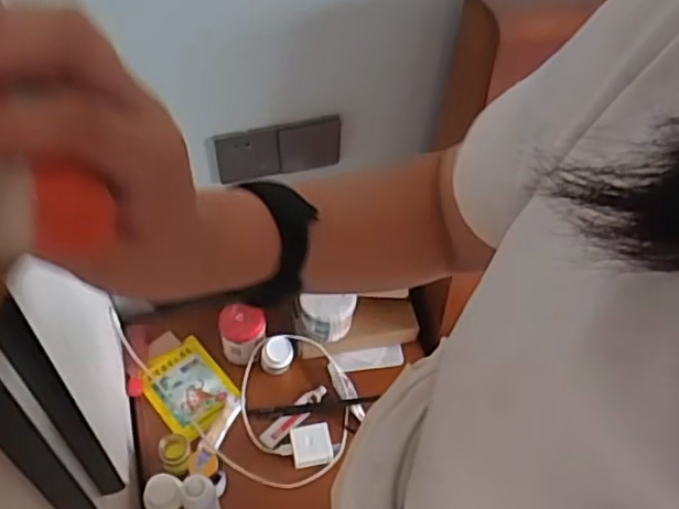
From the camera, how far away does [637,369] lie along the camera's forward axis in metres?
0.214

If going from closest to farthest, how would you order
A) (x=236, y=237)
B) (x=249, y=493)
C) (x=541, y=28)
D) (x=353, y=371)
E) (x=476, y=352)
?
(x=476, y=352) → (x=236, y=237) → (x=541, y=28) → (x=249, y=493) → (x=353, y=371)

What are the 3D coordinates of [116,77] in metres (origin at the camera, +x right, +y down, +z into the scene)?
(-0.079, -0.063, 0.241)

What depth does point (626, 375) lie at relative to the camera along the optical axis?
21.6cm

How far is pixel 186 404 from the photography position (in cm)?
102.2

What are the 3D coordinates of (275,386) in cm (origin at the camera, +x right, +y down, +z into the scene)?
(-9.9, 20.3, 104.9)

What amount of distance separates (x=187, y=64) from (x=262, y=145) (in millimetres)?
159

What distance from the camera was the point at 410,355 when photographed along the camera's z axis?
3.599 feet

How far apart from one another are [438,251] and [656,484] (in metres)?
0.249

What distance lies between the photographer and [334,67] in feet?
2.733

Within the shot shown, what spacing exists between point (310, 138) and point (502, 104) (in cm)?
53.1

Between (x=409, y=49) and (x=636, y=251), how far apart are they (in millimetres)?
684

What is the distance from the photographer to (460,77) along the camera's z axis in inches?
30.51

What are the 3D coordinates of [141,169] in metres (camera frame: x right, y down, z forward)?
(-0.070, -0.030, 0.240)

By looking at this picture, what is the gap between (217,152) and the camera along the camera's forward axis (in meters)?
0.879

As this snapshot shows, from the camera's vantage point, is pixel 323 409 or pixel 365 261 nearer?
pixel 365 261

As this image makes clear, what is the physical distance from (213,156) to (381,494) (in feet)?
1.839

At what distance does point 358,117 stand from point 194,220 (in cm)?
65.7

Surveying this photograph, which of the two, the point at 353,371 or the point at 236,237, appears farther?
the point at 353,371

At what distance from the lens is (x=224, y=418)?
39.67 inches

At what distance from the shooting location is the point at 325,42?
0.793 m

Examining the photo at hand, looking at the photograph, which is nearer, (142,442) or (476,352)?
(476,352)

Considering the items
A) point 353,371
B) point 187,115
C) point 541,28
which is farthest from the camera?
point 353,371
